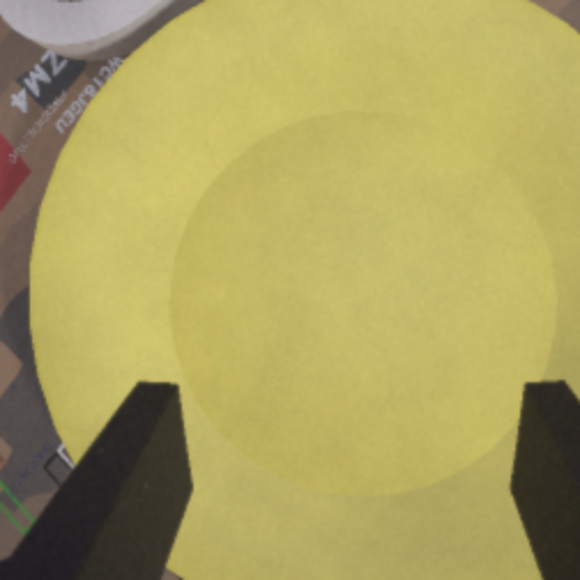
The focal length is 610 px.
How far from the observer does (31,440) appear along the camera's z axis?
10.70 inches

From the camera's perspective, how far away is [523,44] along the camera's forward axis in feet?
0.666

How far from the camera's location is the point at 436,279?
0.229 metres

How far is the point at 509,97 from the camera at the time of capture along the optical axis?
213mm

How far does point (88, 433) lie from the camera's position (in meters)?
0.243

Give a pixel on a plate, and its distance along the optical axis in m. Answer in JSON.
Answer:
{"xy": [367, 279], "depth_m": 0.234}

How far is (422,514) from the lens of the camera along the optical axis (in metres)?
0.233

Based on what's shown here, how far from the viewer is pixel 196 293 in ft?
0.810

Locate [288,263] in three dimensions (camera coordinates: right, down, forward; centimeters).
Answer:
(0.0, -1.0, 23.9)

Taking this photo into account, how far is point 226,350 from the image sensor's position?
24.6 centimetres

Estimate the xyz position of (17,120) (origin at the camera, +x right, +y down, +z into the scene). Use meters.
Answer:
(-0.130, -0.076, 0.264)
